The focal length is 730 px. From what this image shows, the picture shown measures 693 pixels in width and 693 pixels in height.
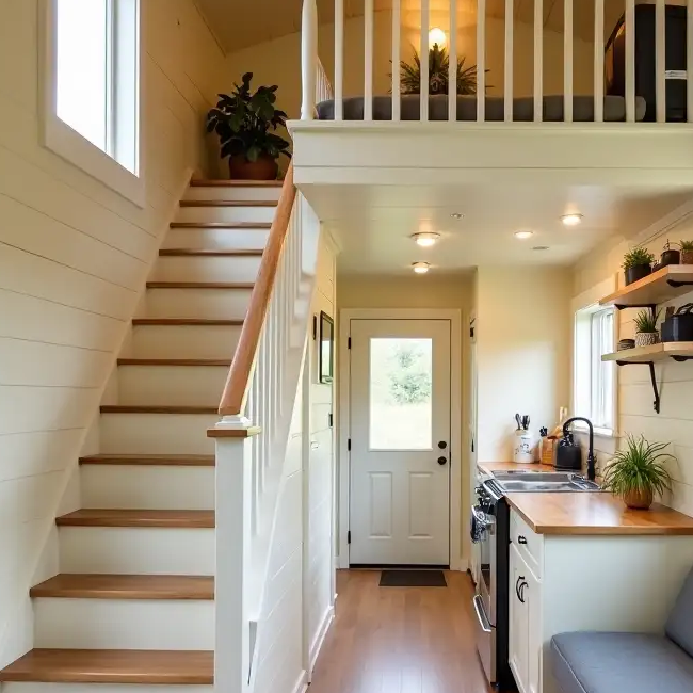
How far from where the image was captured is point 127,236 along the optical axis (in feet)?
12.1

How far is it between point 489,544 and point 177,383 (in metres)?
1.71

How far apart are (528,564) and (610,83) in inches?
80.5

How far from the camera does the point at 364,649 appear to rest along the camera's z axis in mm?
3905

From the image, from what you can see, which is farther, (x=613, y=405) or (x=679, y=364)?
(x=613, y=405)

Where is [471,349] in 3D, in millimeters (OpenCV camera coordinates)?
(971, 19, 5582)

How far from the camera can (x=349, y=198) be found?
10.1 feet

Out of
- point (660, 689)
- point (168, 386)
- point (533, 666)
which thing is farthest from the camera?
point (168, 386)

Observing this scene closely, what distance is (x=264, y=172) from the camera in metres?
4.89

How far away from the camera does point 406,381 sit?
577 cm

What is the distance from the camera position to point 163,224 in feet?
13.9

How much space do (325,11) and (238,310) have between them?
268cm

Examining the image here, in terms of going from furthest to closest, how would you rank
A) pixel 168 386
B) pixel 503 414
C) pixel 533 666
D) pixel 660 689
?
pixel 503 414 → pixel 168 386 → pixel 533 666 → pixel 660 689

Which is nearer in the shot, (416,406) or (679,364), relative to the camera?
(679,364)

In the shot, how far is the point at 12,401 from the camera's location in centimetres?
265

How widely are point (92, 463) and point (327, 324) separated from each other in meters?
1.64

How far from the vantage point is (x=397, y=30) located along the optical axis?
2783 millimetres

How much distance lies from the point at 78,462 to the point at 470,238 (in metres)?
2.22

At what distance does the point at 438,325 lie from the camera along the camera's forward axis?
5730 mm

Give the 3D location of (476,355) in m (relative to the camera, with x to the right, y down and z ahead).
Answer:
(0.93, 0.06, 5.17)

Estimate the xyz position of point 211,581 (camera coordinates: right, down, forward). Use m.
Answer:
(-0.49, 0.87, 2.76)

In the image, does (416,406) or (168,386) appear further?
(416,406)

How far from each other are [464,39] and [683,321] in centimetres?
329
